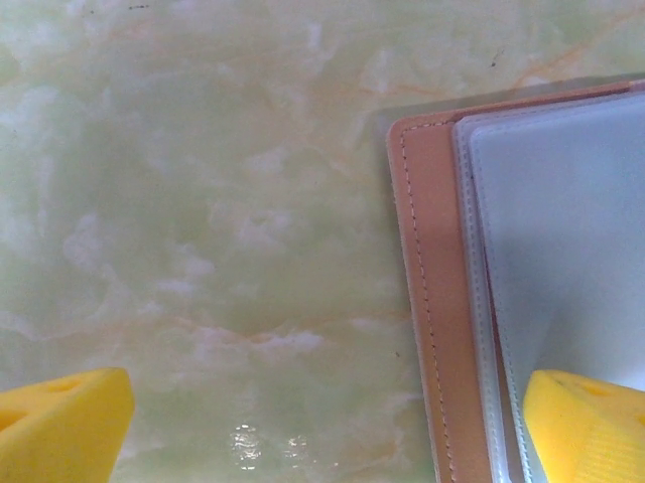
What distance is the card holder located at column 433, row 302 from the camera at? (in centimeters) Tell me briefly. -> Roughly 10.2 cm.
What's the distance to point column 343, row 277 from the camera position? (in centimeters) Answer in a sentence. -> The camera is 10.5 cm from point column 343, row 277.
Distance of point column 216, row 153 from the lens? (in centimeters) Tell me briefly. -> 10.7 cm, roughly.
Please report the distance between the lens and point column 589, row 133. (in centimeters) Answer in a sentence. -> The camera is 9.3 cm from point column 589, row 133.
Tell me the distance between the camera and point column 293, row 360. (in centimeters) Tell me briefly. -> Estimated at 10.6 cm.
